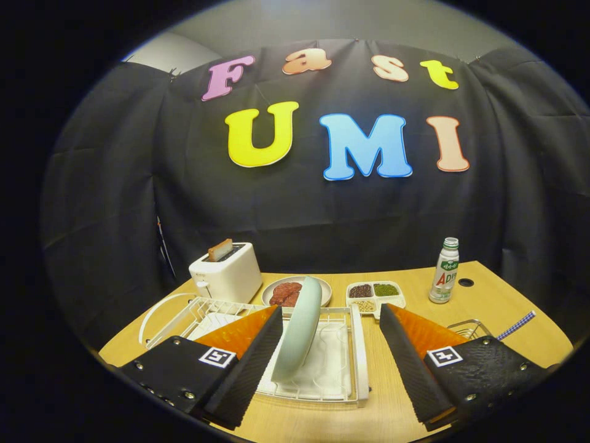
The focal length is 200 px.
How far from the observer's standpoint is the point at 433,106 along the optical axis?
0.59 meters

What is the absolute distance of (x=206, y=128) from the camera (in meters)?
0.81

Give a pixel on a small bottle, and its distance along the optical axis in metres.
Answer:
(445,271), 0.365 metres

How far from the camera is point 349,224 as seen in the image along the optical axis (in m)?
0.76

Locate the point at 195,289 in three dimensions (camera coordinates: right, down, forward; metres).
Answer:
(-0.387, 0.279, 0.653)

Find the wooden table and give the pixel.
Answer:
[391,406]

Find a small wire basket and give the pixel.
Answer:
[471,329]

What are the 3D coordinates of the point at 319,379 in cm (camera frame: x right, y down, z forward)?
(2.3, 32.0, 24.9)

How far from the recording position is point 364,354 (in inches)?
7.64

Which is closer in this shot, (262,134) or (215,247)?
(215,247)

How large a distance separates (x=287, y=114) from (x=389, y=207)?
61.2 cm

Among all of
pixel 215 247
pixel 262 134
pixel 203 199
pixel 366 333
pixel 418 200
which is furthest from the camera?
pixel 203 199

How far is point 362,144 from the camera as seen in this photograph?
0.70 metres

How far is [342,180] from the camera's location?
0.74m

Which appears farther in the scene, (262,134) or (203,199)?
(203,199)

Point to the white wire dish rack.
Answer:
[357,351]

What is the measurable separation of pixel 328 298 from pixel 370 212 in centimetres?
42.1

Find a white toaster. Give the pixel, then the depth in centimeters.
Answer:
(227, 274), 48.5 centimeters

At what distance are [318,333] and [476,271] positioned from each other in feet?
2.01

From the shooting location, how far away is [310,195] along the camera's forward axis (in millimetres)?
772

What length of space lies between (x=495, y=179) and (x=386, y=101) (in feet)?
2.15

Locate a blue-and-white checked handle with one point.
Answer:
(517, 325)

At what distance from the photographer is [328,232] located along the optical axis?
783 millimetres
